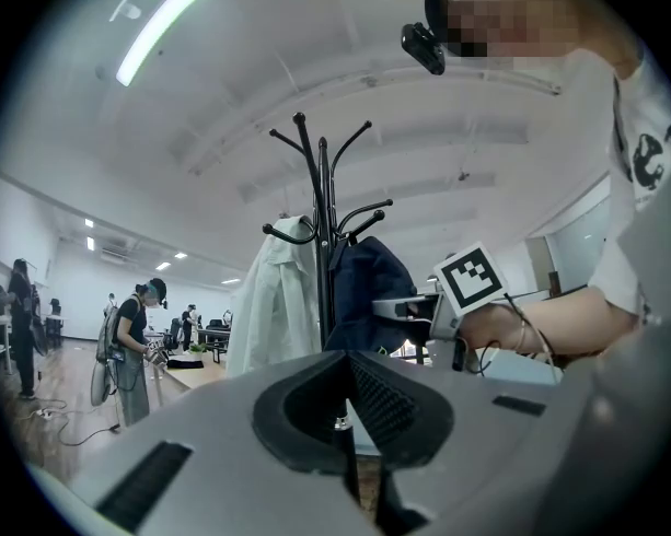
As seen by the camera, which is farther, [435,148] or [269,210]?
[269,210]

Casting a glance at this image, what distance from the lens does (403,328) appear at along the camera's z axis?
22.7 cm

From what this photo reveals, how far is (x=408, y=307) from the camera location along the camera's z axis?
0.690ft

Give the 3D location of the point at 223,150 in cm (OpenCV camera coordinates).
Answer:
(-161.0, -167.1, 181.3)

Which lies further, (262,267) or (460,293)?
(262,267)

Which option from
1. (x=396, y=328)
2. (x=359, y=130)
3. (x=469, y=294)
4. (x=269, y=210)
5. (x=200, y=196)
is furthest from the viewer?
(x=269, y=210)

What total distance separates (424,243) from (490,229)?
88.97 inches

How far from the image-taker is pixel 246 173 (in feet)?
8.060

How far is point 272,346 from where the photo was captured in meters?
0.371

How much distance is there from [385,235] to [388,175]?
2.351m

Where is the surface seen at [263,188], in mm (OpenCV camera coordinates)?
(-1401, -1524, 2873)

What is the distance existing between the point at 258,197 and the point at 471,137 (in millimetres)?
4018

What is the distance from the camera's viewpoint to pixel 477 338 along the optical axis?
0.158m

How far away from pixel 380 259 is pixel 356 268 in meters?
0.042

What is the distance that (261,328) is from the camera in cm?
36.2

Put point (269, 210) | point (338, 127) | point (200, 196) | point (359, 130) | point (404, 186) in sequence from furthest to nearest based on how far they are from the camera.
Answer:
point (269, 210)
point (404, 186)
point (200, 196)
point (338, 127)
point (359, 130)

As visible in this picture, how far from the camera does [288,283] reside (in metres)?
0.385

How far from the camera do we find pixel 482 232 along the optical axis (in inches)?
162.55

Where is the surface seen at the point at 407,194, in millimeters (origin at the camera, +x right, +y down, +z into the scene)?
(1585, -1640, 3272)

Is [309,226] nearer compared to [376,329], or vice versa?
[376,329]

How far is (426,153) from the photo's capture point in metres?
2.227

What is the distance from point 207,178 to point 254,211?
1274 millimetres

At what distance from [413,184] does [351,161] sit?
4.678ft
